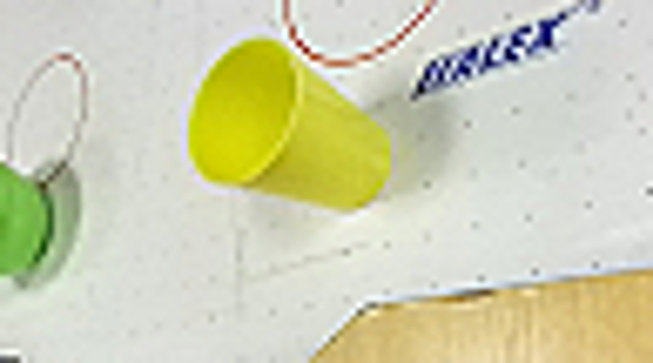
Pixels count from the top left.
Does the camera see the point at (434, 205) at a greater distance than the point at (144, 218)? No
Check the photo: how much farther is the point at (212, 339) than the point at (434, 157)? Give it in millimeters. 74 millimetres
Guess how far the point at (615, 178) is from the lens. Give it in millimeters. 242 millimetres
Depth of the point at (387, 144) from the viewer? Give it in millimeters. 325 millimetres
How far does the camera sit from the point at (622, 346)? Give it in millimeters. 218 millimetres
Between the point at (434, 157) and the point at (387, 144), what's the distance? Give it in millimeters. 29 millimetres
